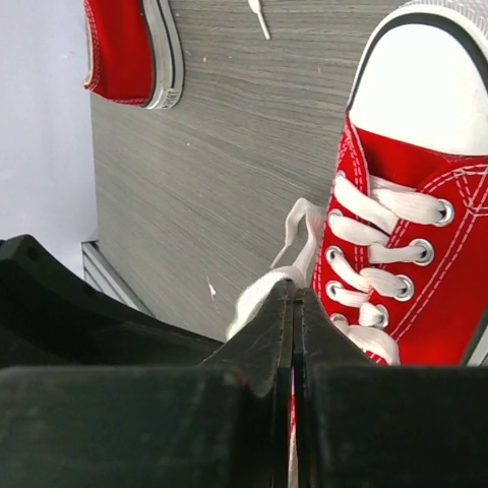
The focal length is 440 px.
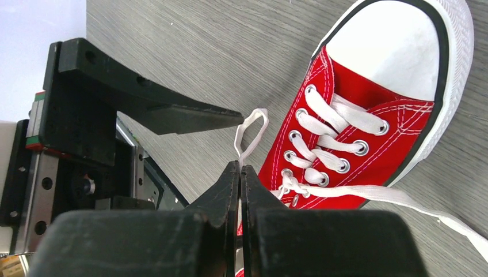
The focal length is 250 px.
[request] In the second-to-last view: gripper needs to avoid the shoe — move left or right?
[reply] right
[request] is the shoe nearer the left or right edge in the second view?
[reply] right
